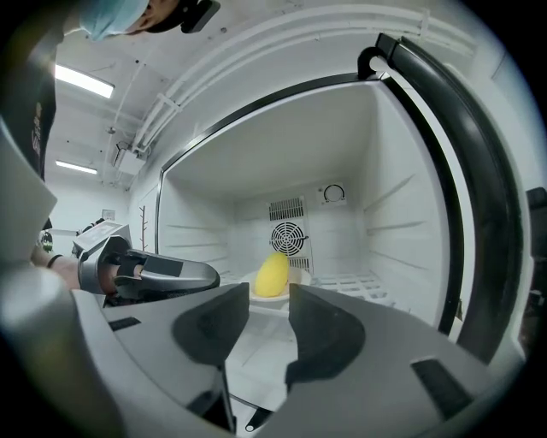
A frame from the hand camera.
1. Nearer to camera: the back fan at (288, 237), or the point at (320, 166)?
The point at (320, 166), by the look of it.
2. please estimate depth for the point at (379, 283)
Approximately 0.147 metres.
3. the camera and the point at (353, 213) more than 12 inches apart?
no
